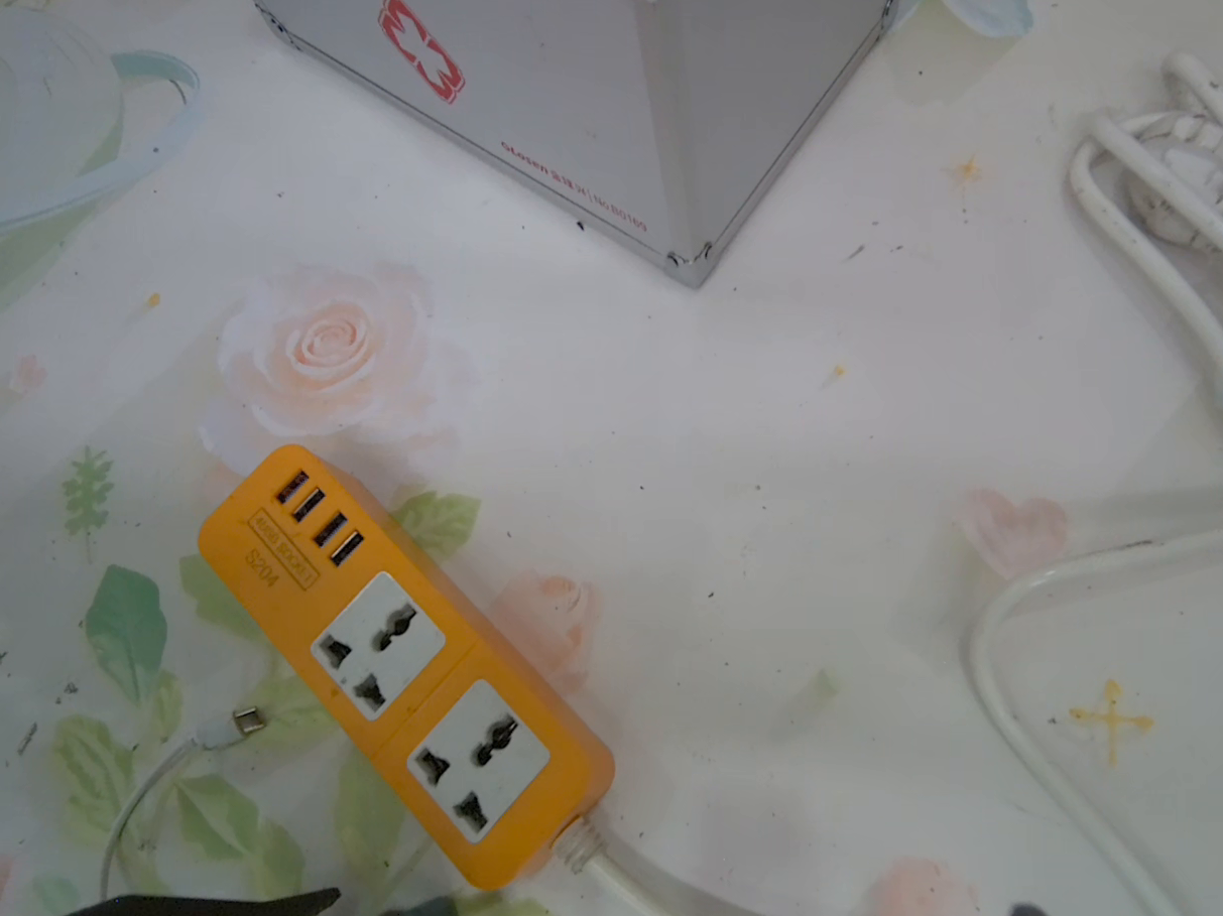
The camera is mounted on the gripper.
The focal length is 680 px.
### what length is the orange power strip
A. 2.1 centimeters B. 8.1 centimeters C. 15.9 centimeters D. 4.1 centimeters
C.

